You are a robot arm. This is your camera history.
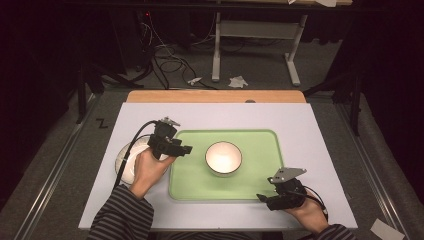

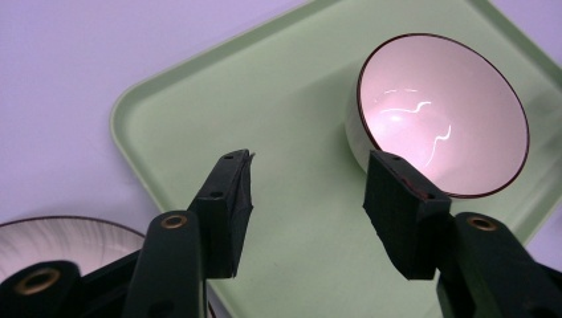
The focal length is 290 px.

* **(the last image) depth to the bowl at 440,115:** 8.8 inches
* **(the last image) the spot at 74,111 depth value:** 7.9 inches
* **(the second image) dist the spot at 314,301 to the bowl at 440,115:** 6.6 inches
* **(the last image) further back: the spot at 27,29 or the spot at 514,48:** the spot at 514,48
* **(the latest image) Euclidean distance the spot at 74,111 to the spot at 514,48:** 16.4 inches
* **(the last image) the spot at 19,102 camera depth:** 7.7 inches
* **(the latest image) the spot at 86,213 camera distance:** 7.1 inches
